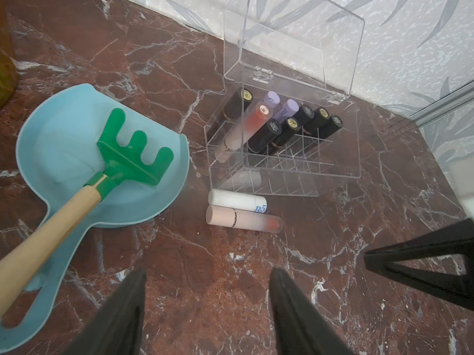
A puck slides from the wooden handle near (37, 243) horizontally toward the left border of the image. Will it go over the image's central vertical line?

No

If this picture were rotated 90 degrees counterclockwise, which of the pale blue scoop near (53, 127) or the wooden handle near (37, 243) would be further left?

The pale blue scoop

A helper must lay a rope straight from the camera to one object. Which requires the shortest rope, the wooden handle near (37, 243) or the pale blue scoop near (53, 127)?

The wooden handle

